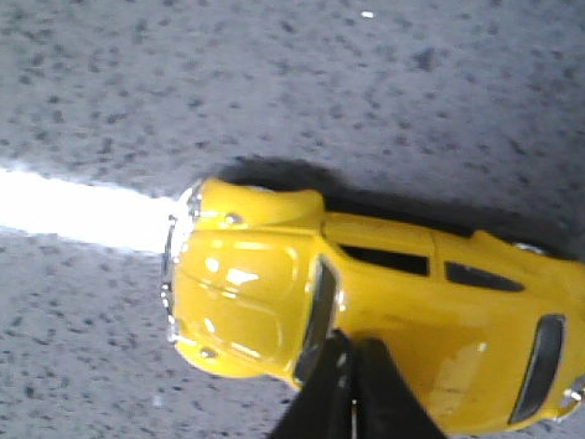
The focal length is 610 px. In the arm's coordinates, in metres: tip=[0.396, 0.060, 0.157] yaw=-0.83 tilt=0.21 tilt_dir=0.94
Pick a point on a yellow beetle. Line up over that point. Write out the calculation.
Yellow beetle: pixel (497, 330)
Going straight down, the gripper lands at: (366, 308)
Offset right in the image ≈ 0.029 m
Offset up in the image ≈ 0.006 m, after correcting for the viewing angle (in raw pixels, the point is below the landing spot)
Image right, in the arm's axes = (cos(yaw), sin(yaw)) = (cos(-0.83), sin(-0.83)) = (0.675, -0.738)
Image up, in the arm's axes = (-sin(yaw), cos(yaw)) = (0.738, 0.675)
Move = offset right × image right + offset up × image up = 0.029 × (0.675, -0.738) + 0.006 × (0.738, 0.675) = (0.024, -0.017) m
New position = tip + move = (0.396, 0.060) + (0.024, -0.017) = (0.420, 0.043) m
Length of the move = √(0.024² + (-0.017)²) = 0.029 m
Lined up to begin with (within 0.02 m)? 0.029 ≥ 0.02, so no
